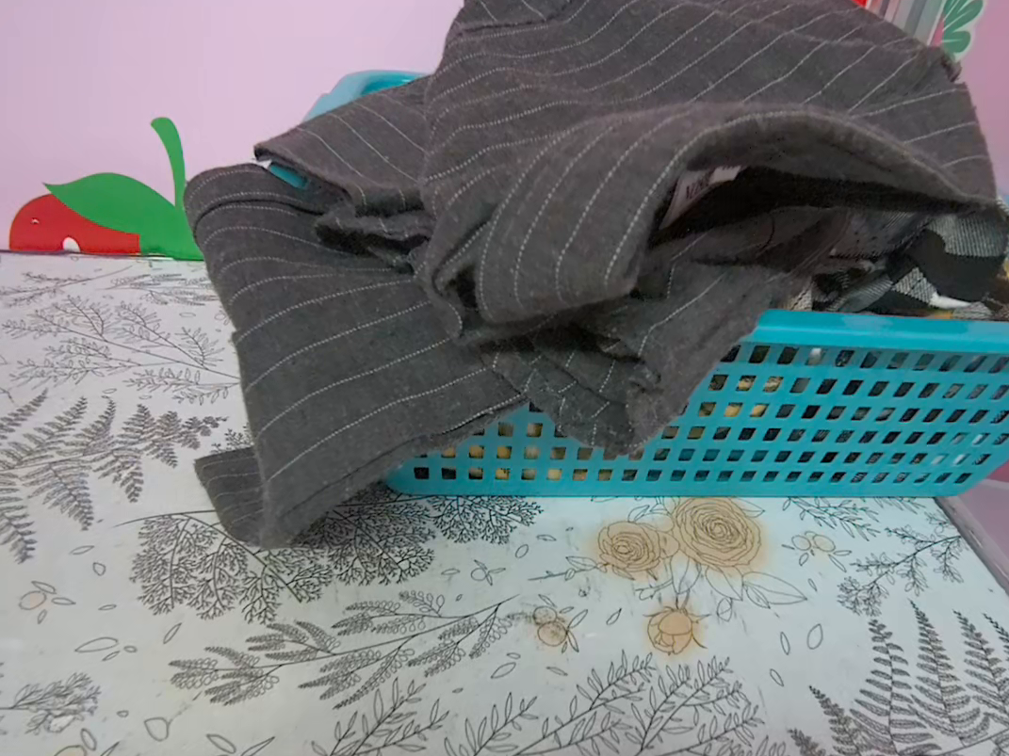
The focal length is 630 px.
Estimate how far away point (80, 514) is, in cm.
24.1
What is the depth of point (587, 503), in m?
0.278
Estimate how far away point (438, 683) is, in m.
0.209
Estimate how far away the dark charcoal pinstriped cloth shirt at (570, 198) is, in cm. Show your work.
Real size ≈ 22.2 cm
Edges: (219, 294), (966, 91)
Apparent size = √((966 − 219)² + (294 − 91)²) = 774 px
Depth = focal length × real size / apparent size = 630 × 22.2 / 774 = 18.1 cm
